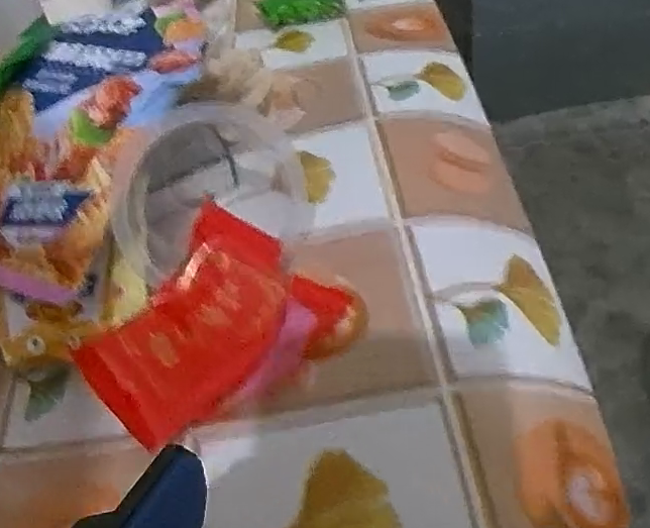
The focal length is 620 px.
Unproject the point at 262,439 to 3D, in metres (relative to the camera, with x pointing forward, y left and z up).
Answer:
(0.216, 0.024, -0.062)

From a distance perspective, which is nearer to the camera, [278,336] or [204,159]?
[278,336]

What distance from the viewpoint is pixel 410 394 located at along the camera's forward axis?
0.218 meters

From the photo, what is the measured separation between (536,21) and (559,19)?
48 millimetres

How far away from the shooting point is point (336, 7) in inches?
18.99

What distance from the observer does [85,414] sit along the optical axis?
9.35 inches

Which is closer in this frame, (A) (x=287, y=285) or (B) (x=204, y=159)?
(A) (x=287, y=285)

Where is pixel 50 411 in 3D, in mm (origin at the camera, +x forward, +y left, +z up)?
(242, 119, -60)

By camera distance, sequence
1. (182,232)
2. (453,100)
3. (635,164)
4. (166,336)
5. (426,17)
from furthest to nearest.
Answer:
(635,164) → (426,17) → (453,100) → (182,232) → (166,336)

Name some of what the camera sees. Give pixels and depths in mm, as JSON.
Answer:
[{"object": "grey cabinet", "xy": [574, 1], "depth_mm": 996}, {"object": "large chips bag", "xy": [49, 203], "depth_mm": 244}, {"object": "red packet", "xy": [196, 329], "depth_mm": 224}]

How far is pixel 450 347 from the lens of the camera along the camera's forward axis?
0.752 ft

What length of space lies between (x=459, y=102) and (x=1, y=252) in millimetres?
270

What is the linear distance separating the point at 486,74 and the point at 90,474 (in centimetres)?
104.1

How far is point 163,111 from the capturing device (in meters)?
0.259

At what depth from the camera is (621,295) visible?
801 millimetres

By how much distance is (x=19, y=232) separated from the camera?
0.242m

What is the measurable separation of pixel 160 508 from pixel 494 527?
0.120 metres

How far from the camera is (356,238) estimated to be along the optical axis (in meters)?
0.283
